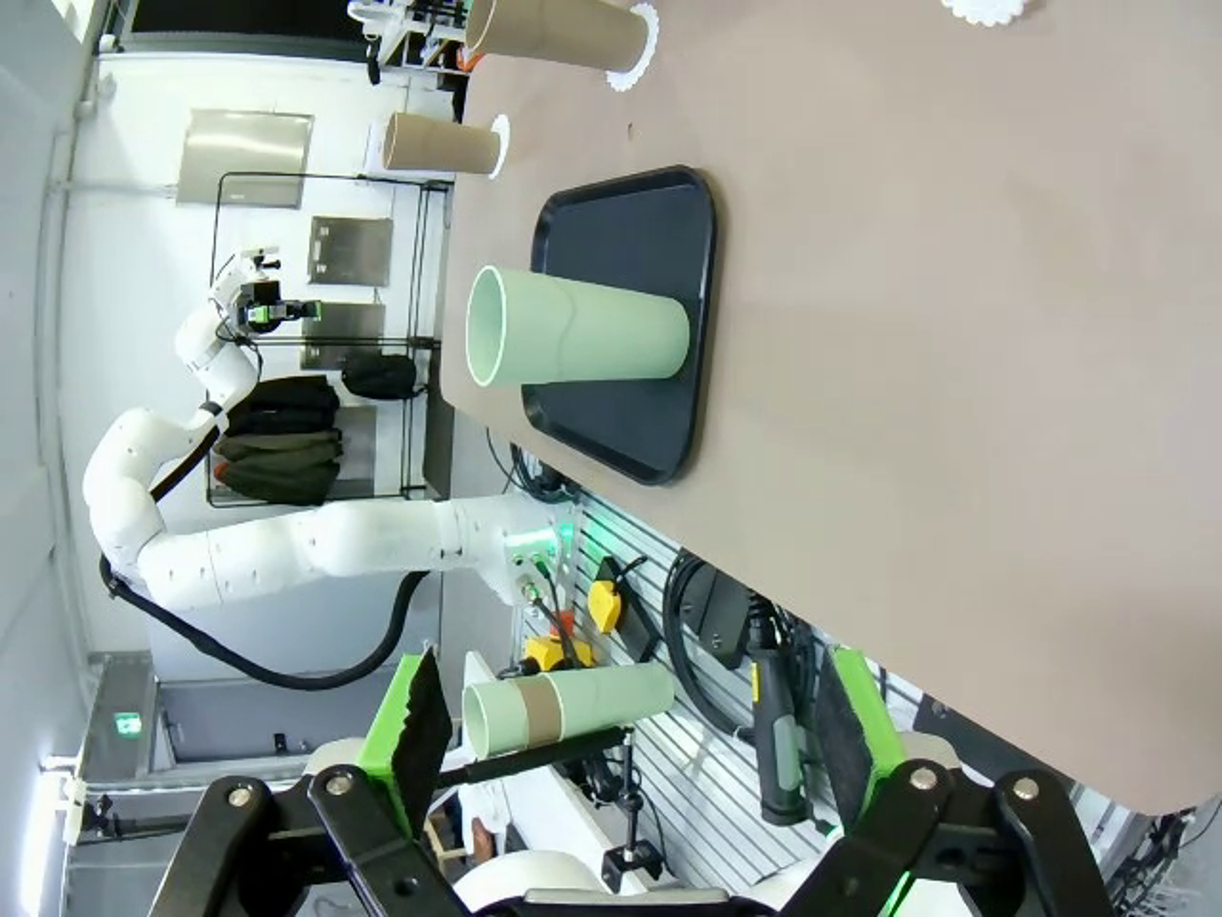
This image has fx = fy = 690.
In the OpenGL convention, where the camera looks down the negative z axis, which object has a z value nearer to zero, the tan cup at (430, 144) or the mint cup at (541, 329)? the mint cup
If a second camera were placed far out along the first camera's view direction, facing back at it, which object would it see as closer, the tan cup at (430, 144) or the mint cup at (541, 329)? the tan cup
